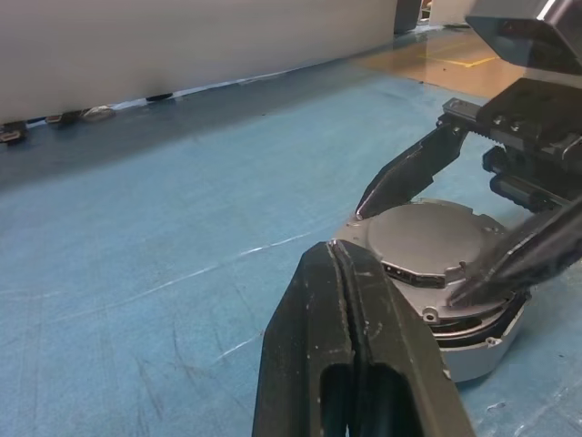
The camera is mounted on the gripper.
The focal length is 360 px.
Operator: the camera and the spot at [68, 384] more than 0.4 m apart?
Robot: No
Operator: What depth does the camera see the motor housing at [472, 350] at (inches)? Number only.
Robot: 5.5
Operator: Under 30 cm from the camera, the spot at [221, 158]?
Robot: No
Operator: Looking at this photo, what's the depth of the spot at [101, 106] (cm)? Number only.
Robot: 56.4
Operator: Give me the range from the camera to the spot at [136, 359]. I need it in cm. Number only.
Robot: 18.8
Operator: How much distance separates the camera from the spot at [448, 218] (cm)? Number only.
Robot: 18.1
